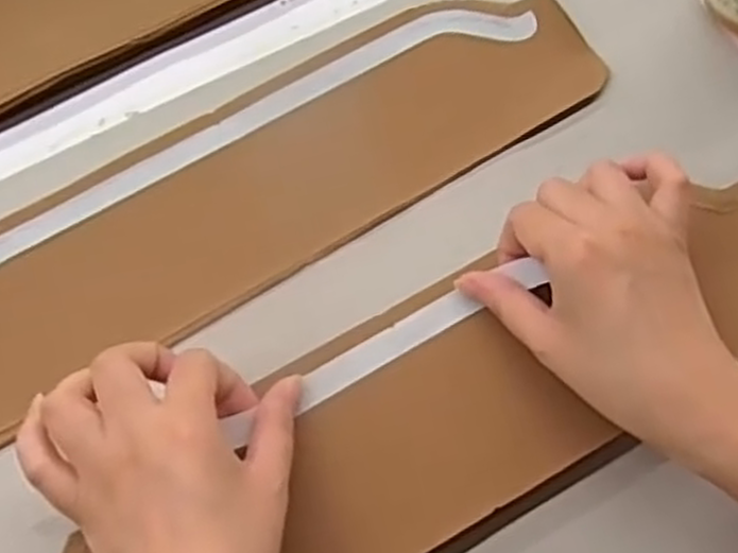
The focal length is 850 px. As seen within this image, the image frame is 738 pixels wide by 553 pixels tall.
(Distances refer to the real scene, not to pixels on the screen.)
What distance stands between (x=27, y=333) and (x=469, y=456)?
0.240 meters

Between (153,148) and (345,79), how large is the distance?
0.117 meters

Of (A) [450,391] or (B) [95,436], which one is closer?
(B) [95,436]

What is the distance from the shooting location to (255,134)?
0.488 metres

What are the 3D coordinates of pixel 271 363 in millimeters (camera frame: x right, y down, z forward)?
(-47, 42, 424)

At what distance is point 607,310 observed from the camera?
355mm

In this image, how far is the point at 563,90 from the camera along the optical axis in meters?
0.478

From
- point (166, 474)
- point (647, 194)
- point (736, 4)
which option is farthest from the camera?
point (736, 4)

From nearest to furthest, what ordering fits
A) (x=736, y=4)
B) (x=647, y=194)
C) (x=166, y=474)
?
(x=166, y=474)
(x=647, y=194)
(x=736, y=4)

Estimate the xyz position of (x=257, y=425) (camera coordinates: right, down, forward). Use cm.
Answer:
(-5.0, 6.6, 39.6)

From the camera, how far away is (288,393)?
0.411 m

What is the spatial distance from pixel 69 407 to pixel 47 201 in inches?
5.85

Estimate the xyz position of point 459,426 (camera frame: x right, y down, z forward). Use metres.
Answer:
(0.044, 0.071, 0.414)

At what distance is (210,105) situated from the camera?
0.490 metres

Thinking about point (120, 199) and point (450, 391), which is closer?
point (450, 391)

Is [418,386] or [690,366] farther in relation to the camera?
[418,386]

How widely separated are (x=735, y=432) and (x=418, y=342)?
15.1 centimetres

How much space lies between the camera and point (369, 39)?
49.9 cm

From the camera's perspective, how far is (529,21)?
0.485 meters

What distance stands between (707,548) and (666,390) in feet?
0.308

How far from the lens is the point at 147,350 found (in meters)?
0.405

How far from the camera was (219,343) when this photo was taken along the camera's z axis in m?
0.431

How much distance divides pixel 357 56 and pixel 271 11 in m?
0.065
